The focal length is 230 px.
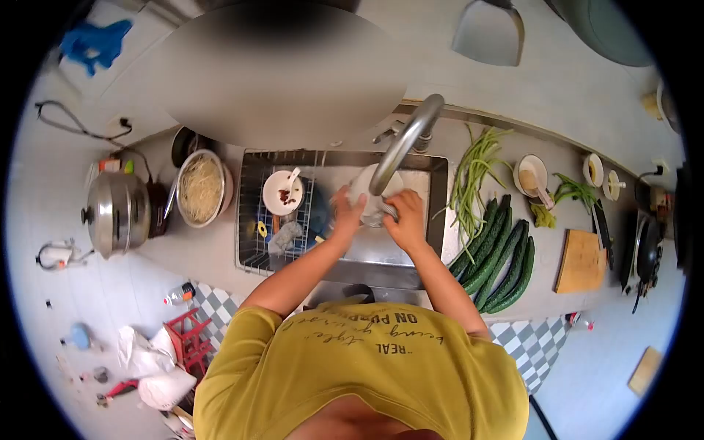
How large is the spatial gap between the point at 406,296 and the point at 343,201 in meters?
0.386

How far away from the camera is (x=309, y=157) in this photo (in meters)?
0.595

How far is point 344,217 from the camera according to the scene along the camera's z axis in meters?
0.489

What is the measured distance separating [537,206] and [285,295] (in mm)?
670

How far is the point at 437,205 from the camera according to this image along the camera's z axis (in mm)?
717

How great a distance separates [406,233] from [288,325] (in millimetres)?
274

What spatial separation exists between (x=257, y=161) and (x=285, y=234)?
246 millimetres

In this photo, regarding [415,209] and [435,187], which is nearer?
[415,209]

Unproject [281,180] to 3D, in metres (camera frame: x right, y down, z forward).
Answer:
(-0.204, -0.120, 0.653)

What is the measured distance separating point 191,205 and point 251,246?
0.869ft

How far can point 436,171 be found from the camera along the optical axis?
71.8cm

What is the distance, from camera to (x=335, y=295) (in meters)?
0.623

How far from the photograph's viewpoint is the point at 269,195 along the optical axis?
65.0 cm

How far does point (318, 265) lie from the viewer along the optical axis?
42.9 centimetres

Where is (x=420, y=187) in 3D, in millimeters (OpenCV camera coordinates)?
(238, -109, 728)

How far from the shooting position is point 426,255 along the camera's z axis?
1.389ft

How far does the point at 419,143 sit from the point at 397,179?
0.108 metres

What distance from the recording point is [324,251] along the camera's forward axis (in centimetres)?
44.8

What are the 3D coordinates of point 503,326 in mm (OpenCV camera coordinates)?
(1125, 772, 1227)
